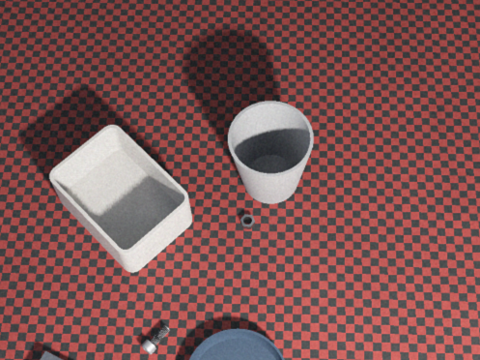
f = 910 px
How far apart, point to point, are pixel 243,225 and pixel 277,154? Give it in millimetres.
85
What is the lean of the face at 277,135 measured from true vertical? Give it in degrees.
8
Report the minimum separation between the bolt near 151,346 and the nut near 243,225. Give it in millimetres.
123
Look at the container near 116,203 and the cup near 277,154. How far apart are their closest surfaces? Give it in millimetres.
53
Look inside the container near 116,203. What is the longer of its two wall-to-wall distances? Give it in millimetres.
112
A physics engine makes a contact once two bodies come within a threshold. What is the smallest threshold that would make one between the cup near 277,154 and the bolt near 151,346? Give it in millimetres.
153
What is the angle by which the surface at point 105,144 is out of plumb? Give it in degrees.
0
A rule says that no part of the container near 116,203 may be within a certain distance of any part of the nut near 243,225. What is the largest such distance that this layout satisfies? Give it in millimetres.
48
